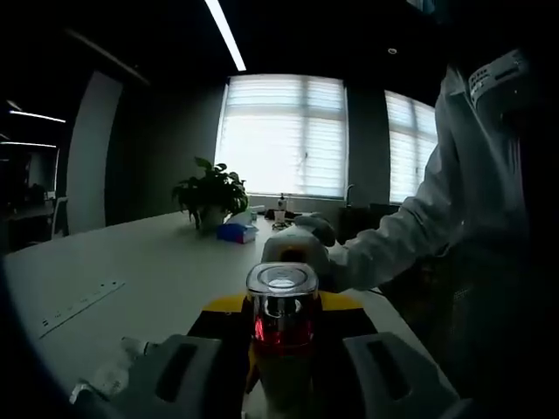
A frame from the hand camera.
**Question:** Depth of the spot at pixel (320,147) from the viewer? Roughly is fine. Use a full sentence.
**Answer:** The camera depth at the spot at pixel (320,147) is 2.3 metres.

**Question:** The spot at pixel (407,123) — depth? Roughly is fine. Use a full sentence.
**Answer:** From where the picture was taken, the spot at pixel (407,123) is about 2.2 metres away.

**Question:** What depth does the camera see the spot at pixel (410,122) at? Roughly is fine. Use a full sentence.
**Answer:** From the viewpoint of this photo, the spot at pixel (410,122) is 2.2 metres away.

